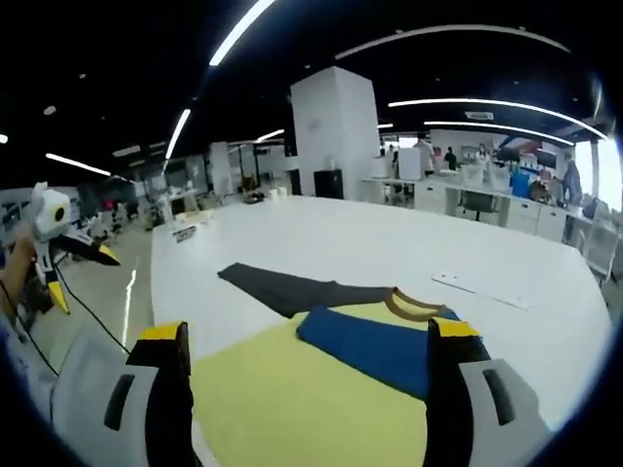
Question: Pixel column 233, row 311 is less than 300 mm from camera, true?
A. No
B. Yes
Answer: A. No

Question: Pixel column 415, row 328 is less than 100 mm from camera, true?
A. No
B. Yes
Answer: A. No

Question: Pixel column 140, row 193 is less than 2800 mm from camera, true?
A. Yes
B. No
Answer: B. No

